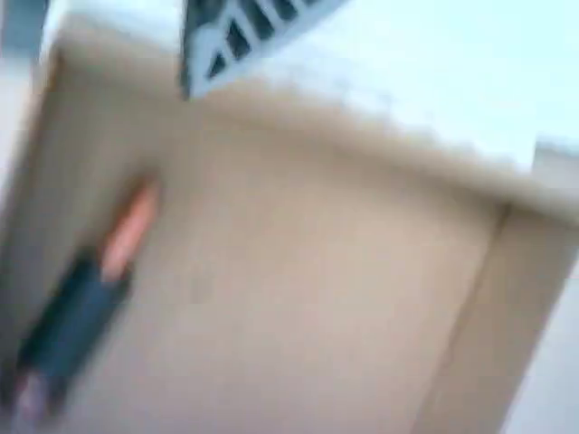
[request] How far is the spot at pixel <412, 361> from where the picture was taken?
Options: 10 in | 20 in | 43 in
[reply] 10 in
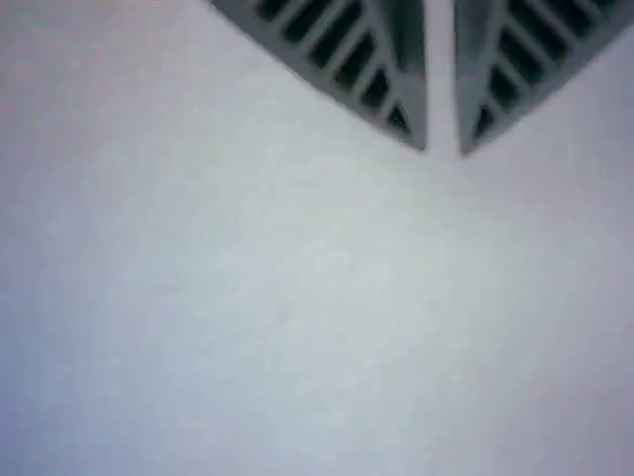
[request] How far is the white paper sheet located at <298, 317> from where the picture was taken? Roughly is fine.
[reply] 6 in
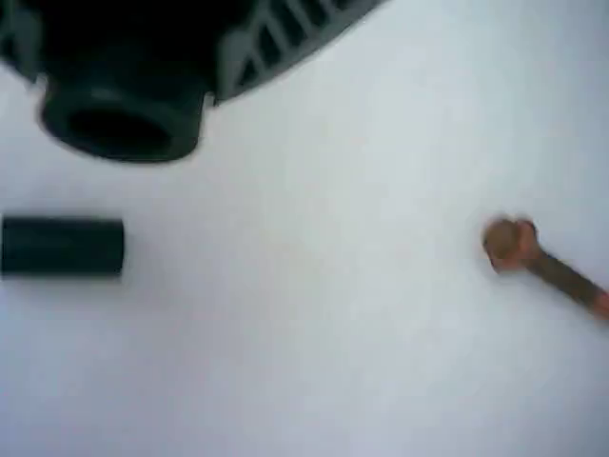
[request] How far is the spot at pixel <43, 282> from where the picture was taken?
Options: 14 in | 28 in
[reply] 14 in
